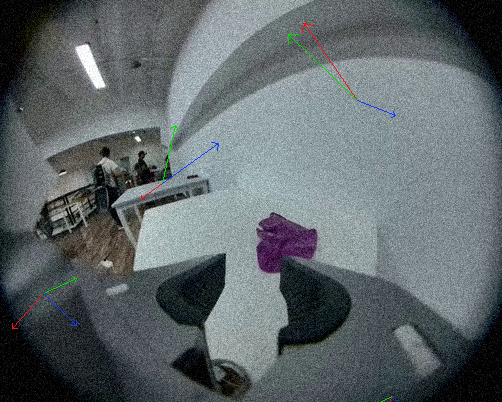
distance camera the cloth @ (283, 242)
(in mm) Depth: 229 millimeters.
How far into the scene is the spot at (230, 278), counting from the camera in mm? Estimated at 190 millimeters.
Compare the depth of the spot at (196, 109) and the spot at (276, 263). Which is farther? The spot at (196, 109) is the farther one.
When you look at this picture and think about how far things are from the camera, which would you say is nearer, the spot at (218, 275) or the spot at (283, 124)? The closer one is the spot at (218, 275).
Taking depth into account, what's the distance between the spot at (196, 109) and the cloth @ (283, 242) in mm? My estimate is 1271 millimeters.
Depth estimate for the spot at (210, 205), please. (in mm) Somewhere near 522 millimeters.
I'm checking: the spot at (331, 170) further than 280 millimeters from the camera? yes
